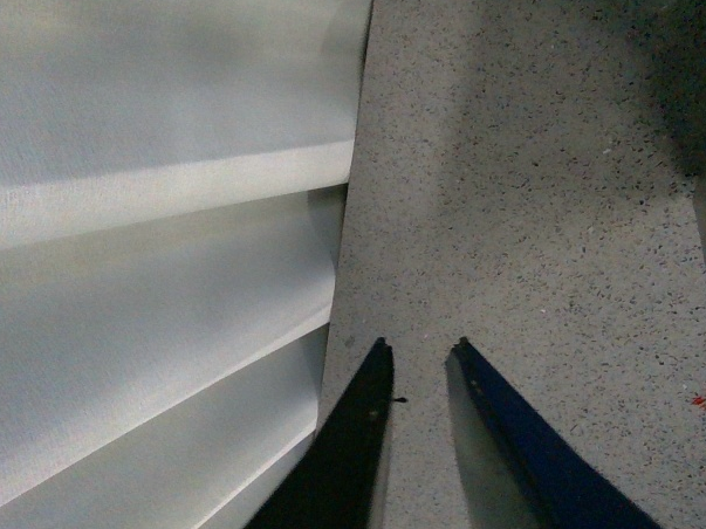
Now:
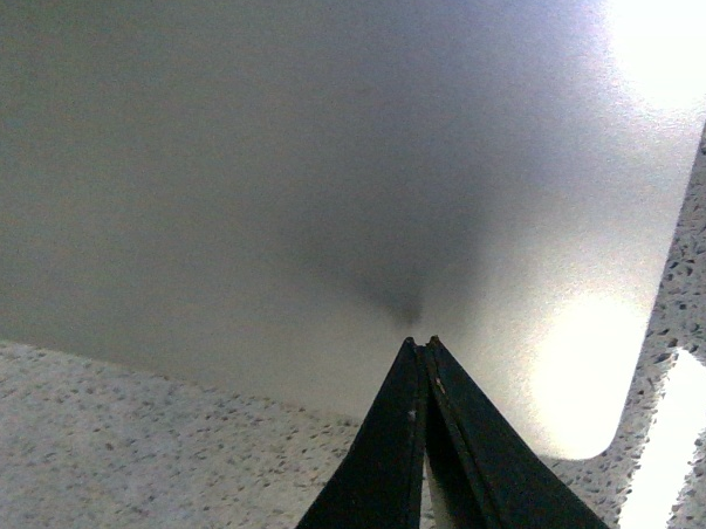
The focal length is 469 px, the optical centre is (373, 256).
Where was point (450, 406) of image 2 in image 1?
on the gripper
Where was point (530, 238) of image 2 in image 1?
out of view
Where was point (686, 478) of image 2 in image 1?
out of view
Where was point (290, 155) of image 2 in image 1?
out of view
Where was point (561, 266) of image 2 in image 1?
out of view
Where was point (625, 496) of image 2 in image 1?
out of view
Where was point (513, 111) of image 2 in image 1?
out of view
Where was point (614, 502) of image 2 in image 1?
out of view
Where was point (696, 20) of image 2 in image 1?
out of view
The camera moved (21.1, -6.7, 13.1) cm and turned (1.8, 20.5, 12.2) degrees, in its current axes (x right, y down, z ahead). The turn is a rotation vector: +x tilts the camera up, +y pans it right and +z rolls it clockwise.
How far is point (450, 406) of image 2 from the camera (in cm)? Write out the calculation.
Same point in image 1: it moves with the camera, so can't triangulate
Depth: about 7.7 cm
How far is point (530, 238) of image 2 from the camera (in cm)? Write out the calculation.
Same point in image 1: out of view, so can't triangulate
Depth: about 10.4 cm
